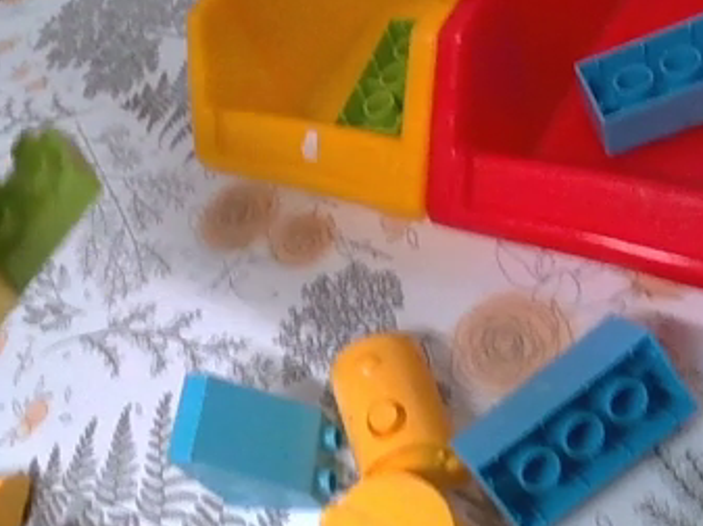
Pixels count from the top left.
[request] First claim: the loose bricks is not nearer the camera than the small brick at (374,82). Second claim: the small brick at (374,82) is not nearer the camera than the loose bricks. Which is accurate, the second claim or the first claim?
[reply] The second claim
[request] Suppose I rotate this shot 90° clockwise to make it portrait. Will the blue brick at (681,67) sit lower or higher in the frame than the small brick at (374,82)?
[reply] Lower
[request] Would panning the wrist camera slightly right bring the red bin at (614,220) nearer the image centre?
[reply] Yes
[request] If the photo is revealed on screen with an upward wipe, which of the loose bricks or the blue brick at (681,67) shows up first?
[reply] The loose bricks
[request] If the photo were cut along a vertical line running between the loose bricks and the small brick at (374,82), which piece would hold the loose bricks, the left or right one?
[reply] Right
